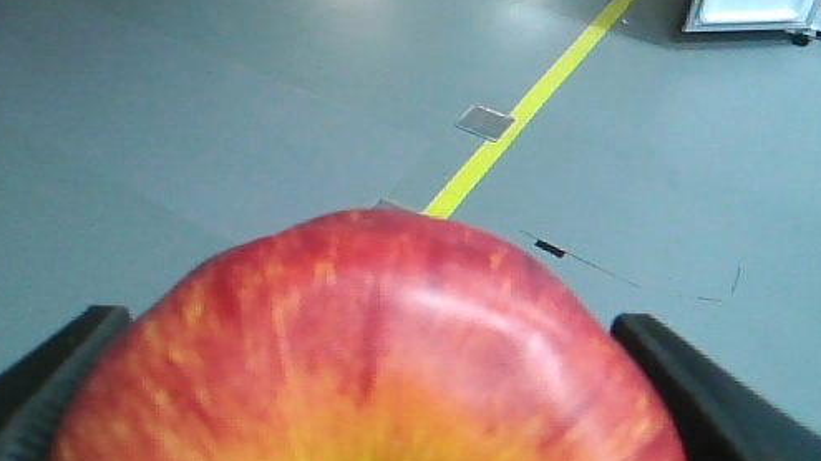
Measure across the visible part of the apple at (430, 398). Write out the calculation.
Real size ≈ 6.6 cm
Endpoints: (73, 398), (657, 398)
Size in pixels = 657 − 73 = 584 px
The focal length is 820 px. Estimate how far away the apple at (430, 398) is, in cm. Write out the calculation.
Distance = focal length × real size / size in pixels = 820 × 6.6 / 584 = 9.3 cm
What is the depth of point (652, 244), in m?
1.752
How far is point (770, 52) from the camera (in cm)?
236.6
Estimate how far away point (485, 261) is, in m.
0.096
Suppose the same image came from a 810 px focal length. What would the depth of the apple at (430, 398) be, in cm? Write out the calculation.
Distance = focal length × real size / size in pixels = 810 × 6.6 / 584 = 9.2 cm
